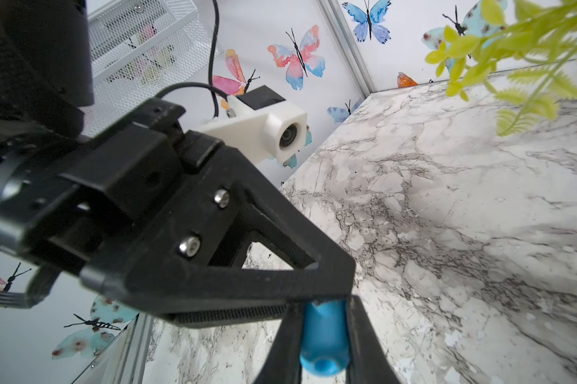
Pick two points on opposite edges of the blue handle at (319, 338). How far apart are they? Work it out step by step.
Real size ~ 1.6 cm
Edge pixels: (302, 338), (348, 338)
Size in pixels = 348 - 302 = 46 px
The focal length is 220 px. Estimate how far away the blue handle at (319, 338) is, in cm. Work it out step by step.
Distance from the camera = focal length * real size / size in pixels = 220 * 1.6 / 46 = 7.7 cm
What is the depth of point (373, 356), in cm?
6.3
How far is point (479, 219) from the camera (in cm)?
21.8
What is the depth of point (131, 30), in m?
0.38
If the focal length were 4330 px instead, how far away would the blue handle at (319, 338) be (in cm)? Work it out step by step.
Distance from the camera = focal length * real size / size in pixels = 4330 * 1.6 / 46 = 150.6 cm
